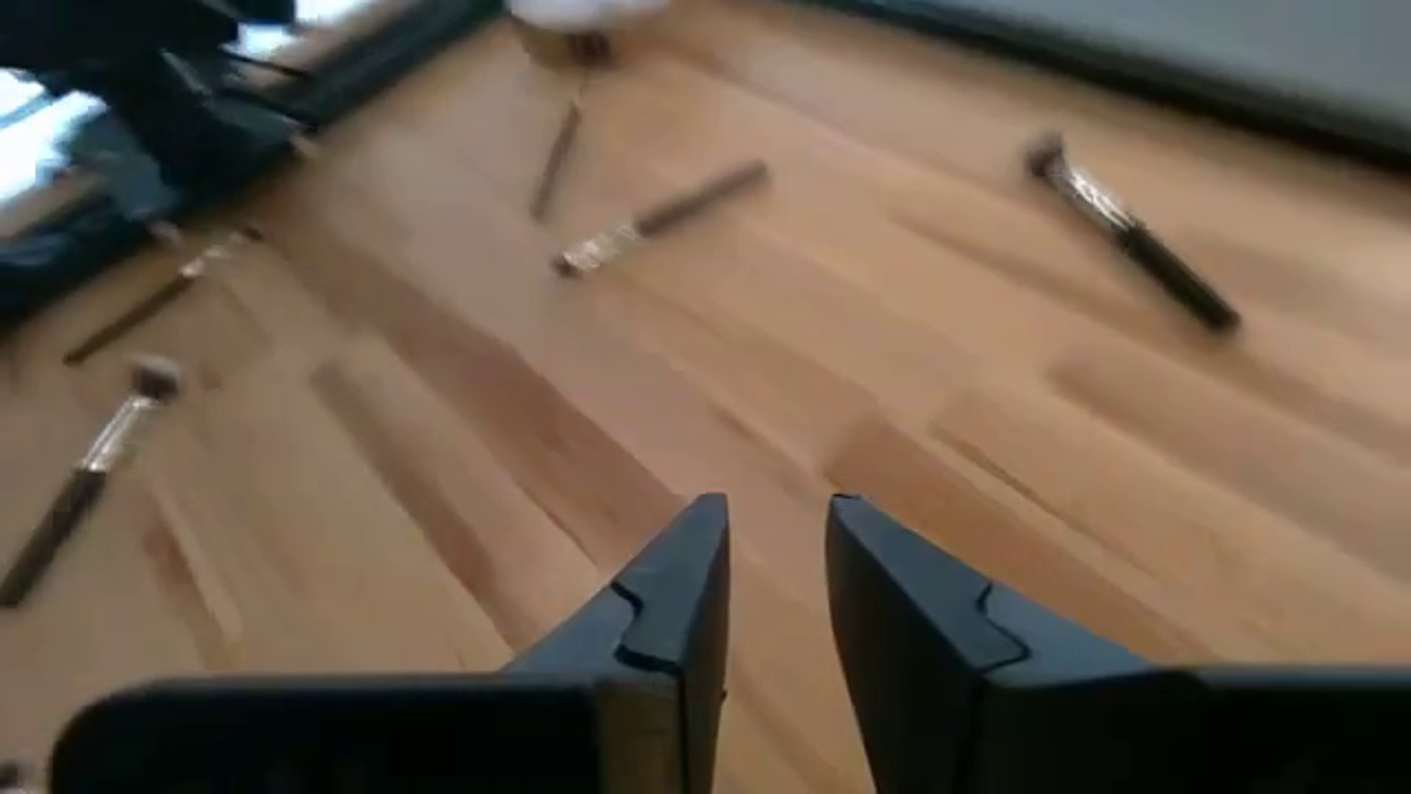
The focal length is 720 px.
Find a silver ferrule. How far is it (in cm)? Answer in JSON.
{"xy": [139, 406], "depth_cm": 38.9}
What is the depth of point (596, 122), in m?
0.46
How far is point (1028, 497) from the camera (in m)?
0.27
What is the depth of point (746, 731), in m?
0.24
